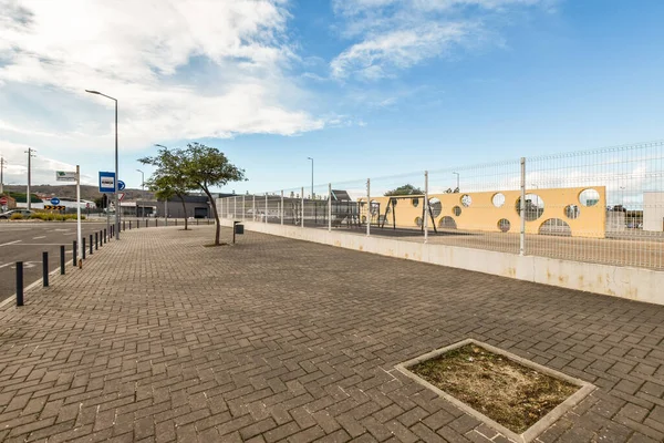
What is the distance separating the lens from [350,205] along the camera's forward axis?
16.4 meters

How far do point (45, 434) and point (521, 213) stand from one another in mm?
8578

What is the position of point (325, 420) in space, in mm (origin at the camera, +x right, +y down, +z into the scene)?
(-49, 1597, 2602)

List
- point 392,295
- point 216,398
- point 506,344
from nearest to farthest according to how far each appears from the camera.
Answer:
point 216,398
point 506,344
point 392,295

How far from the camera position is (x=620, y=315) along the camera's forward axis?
515 centimetres

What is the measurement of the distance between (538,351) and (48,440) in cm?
477

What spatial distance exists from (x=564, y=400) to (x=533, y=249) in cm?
928

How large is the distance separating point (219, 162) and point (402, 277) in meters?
9.89

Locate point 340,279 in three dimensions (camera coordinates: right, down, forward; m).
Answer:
(0.20, 1.42, 7.93)

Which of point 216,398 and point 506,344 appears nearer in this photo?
point 216,398

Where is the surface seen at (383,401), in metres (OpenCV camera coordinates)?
(0.45, 1.58, 2.85)

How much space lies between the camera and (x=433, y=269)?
9.14 m

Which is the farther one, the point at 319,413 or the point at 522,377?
the point at 522,377

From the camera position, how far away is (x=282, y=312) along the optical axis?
5.36m

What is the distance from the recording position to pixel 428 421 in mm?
2578

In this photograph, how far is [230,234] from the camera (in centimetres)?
2261

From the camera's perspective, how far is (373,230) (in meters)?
19.4

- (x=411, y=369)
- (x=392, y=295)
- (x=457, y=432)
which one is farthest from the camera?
(x=392, y=295)

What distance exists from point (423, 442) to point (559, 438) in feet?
3.34

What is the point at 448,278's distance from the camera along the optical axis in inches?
314

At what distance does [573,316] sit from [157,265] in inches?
410

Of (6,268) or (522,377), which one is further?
(6,268)

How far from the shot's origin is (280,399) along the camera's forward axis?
2.90m
